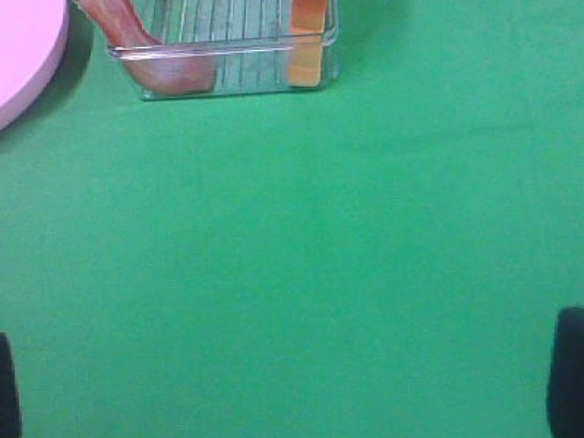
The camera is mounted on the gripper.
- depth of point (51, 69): 0.442 m
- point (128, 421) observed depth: 0.335 m
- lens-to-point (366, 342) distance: 0.342 m
